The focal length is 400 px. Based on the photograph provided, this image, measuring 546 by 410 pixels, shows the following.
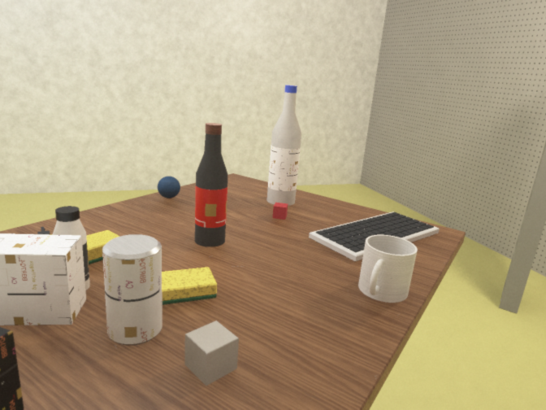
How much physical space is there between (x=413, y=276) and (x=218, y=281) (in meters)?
0.352

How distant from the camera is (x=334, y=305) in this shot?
617mm

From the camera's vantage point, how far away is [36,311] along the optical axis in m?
0.515

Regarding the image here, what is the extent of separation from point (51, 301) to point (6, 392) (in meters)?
0.259

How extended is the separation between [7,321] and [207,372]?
10.83 inches

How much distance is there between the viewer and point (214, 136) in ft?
2.399

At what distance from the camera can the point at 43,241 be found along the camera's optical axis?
52.6 centimetres

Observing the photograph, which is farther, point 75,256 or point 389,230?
point 389,230

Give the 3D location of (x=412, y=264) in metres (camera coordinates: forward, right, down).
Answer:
(0.630, 0.219, 0.094)

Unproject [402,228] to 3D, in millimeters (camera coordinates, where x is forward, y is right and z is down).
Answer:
(912, 295, 54)

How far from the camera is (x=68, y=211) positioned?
1.854 ft

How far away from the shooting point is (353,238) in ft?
2.734

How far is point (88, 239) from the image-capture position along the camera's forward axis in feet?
2.318

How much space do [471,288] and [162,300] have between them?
7.270 ft

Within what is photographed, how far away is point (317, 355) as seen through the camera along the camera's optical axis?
0.503 meters

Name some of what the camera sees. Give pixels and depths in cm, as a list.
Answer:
- sponge (188,285): 59.2 cm
- ball (168,187): 100.9 cm
- bottle (285,153): 101.3 cm
- keyboard (358,231): 87.6 cm
